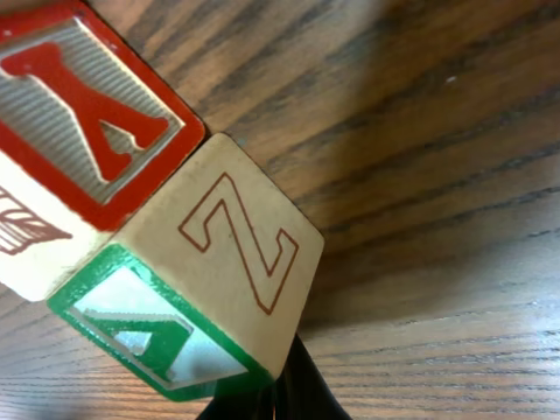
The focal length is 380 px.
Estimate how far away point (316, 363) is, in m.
0.101
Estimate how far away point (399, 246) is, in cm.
7.0
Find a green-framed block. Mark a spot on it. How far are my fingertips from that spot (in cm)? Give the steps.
Where the fingertips would meet: at (270, 347), depth ≈ 9.5 cm
Green-framed block: at (118, 303), depth ≈ 5.3 cm
Ahead = object depth - fingertip depth = 5.3 - 9.5 = -4.2 cm
Right of the fingertips ≈ -2.2 cm
Down from the fingertips ≈ -2.1 cm
Total distance = √(ahead² + right² + down²) = √((-4.2)² + (-2.2)² + (-2.1)²) = 5.2 cm
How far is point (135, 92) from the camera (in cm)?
6.0
